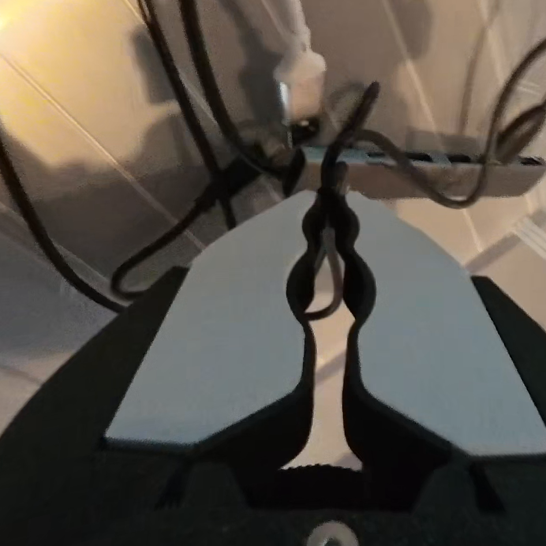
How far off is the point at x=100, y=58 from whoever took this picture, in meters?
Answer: 0.134
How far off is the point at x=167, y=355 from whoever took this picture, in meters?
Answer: 0.081
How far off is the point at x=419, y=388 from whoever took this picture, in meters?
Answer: 0.072
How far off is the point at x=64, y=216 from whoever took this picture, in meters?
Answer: 0.163
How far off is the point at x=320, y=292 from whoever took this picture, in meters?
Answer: 0.221
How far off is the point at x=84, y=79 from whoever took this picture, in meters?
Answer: 0.137
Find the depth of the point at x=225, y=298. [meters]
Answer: 0.091
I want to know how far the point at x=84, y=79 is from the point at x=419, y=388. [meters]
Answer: 0.125
